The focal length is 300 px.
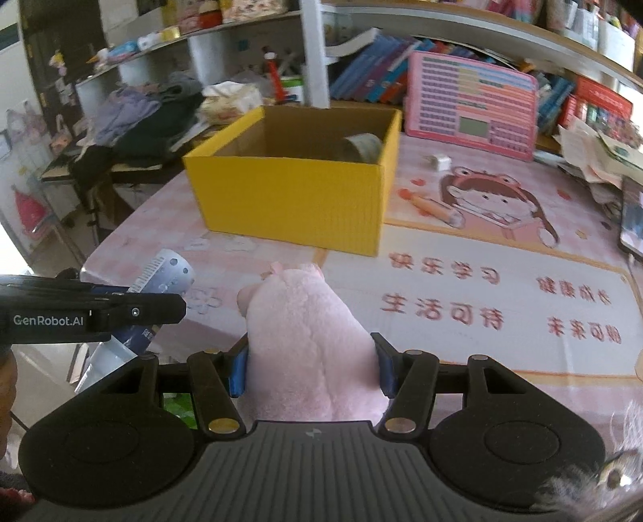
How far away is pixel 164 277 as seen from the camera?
0.579 feet

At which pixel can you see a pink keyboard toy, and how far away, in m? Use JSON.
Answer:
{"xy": [469, 104], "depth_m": 0.532}

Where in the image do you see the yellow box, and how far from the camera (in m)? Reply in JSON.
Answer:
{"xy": [296, 200], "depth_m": 0.325}

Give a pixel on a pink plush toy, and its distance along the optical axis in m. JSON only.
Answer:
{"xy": [309, 341], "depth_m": 0.112}

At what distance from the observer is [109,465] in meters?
0.04

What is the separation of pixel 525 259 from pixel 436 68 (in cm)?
48.4

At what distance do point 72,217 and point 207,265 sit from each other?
97.95 inches

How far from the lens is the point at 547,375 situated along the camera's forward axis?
215 millimetres

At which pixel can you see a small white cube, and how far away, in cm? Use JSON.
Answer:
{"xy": [439, 162], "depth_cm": 47.4}

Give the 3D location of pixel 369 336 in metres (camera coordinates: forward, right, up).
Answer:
(0.121, 0.024, -0.029)

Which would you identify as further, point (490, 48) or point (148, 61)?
point (148, 61)

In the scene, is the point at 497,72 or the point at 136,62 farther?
the point at 136,62

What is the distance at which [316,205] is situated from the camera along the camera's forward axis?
32.1 cm

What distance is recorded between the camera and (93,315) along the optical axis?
106mm

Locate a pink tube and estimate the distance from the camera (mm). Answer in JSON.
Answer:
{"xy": [436, 209], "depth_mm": 388}

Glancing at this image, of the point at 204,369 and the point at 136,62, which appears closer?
the point at 204,369

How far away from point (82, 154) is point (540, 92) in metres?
1.24

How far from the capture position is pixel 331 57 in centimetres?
60.4

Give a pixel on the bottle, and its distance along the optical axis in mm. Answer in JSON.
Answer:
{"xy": [168, 277], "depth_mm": 179}

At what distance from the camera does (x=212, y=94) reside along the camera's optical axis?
0.58 meters

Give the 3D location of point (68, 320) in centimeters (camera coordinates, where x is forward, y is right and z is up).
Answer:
(9.5, -10.3, -2.3)

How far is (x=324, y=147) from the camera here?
1.580 feet
